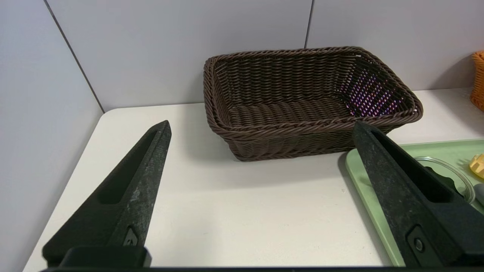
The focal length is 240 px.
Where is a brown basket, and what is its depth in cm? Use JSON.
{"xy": [303, 95], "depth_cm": 48.5}
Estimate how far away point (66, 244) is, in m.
0.061
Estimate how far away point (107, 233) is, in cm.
6.4
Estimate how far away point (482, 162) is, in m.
0.357
